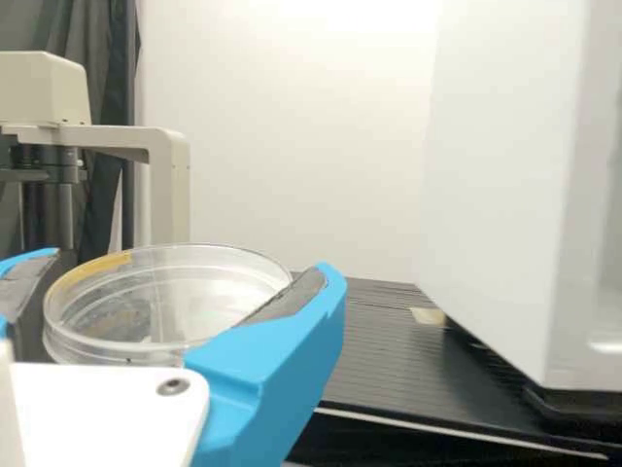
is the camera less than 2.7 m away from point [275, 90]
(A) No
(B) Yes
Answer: B
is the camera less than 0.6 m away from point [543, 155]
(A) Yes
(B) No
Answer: A
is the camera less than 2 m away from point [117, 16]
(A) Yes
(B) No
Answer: A
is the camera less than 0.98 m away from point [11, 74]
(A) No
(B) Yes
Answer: B
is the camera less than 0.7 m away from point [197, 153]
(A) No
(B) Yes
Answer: A
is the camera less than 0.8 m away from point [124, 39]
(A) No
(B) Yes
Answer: A
